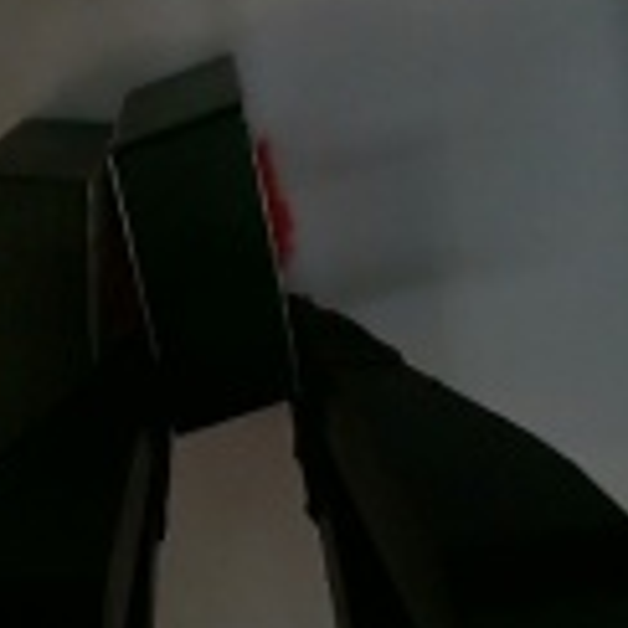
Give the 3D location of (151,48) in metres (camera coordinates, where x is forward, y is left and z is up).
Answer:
(0.143, 0.029, 0.036)

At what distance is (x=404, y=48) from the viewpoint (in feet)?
0.480

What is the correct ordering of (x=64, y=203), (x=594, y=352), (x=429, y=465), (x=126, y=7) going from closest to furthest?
(x=429, y=465), (x=64, y=203), (x=126, y=7), (x=594, y=352)

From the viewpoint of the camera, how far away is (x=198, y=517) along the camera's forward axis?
0.555ft

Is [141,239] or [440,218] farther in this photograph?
[440,218]

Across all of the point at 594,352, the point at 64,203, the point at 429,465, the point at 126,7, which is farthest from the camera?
the point at 594,352

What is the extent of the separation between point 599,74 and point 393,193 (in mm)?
39

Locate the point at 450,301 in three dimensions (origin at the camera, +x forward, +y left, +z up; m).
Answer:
(0.160, -0.026, 0.002)

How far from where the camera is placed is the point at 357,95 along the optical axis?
14.8 cm

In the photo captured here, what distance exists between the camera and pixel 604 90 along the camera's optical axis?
15.1 cm

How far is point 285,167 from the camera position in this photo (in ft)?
0.494

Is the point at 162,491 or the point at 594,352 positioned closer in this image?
the point at 162,491

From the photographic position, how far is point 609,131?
0.502ft

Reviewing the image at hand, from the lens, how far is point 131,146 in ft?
0.346

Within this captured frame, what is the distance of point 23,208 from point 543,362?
10.2 centimetres

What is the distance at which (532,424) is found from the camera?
0.552 ft

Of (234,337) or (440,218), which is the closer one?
(234,337)

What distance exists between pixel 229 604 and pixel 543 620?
0.361 ft

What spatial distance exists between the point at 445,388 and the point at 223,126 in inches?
1.53

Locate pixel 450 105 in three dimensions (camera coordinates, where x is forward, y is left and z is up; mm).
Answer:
(150, -24, 28)

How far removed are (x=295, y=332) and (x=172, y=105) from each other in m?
0.034

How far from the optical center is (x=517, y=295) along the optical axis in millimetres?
161

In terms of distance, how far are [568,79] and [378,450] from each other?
0.257ft
